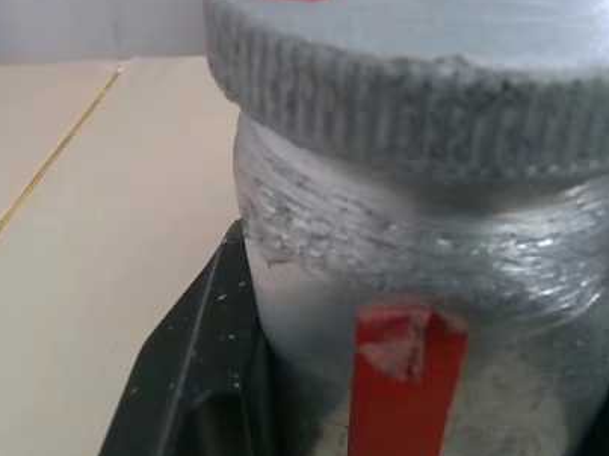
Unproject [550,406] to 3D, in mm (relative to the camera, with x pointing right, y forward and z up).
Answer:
(25, 60, -18)

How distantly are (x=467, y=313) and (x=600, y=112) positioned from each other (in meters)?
0.022

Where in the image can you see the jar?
(467,320)

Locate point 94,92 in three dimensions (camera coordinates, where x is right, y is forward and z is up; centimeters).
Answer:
(-19.7, 56.7, 12.8)

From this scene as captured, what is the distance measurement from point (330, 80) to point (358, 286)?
0.062 feet

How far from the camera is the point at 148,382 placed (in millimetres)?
61

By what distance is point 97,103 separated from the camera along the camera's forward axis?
54.9 cm

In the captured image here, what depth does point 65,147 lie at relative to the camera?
1.597 feet

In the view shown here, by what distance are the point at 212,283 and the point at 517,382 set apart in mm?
35

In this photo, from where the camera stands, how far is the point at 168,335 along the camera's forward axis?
2.58 inches

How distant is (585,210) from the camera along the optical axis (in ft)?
0.172

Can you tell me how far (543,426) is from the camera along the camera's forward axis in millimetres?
61

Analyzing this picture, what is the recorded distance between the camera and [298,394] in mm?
65

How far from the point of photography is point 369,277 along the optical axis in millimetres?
54

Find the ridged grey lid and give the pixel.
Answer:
[461,20]

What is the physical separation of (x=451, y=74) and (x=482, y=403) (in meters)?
0.032
